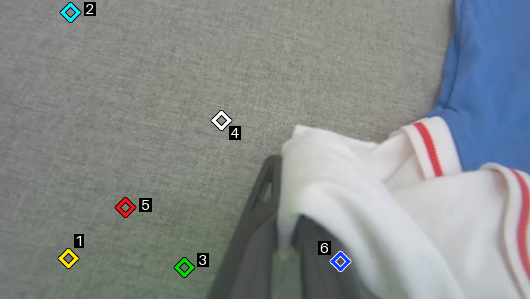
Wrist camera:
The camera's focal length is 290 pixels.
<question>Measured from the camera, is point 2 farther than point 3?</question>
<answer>Yes.</answer>
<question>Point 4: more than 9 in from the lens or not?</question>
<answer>No.</answer>
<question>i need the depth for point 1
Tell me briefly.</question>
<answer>The camera is 4.0 in from point 1.</answer>
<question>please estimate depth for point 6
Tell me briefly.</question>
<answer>I'd say 2.5 in.</answer>
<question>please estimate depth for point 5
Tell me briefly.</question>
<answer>The camera is 4.3 in from point 5.</answer>
